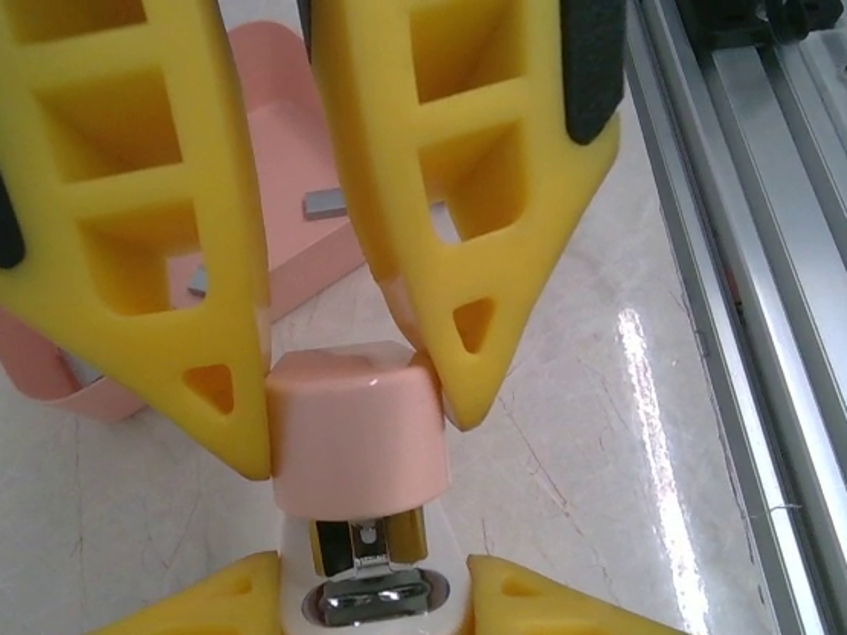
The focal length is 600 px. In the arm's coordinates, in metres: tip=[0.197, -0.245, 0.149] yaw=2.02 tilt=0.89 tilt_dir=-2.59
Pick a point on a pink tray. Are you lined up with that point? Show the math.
Pink tray: at (310, 252)
Where the gripper would land if lowered straight down: (379, 595)
Error right in the picture ≈ -0.039 m
Error up in the picture ≈ 0.136 m
Picture right, in the arm's axes = (cos(yaw), sin(yaw)) = (cos(2.02), sin(2.02)) = (-0.434, 0.901)
Picture up, in the arm's axes = (-sin(yaw), cos(yaw)) = (-0.901, -0.434)
Move = error right · picture right + error up · picture up = -0.039 · (-0.434, 0.901) + 0.136 · (-0.901, -0.434) = (-0.106, -0.094) m
New position = tip + move = (0.197, -0.245) + (-0.106, -0.094) = (0.091, -0.339) m
Distance to move = √((-0.106)² + (-0.094)²) = 0.142 m
Lined up (within 0.02 m)? 0.142 ≥ 0.02, so no
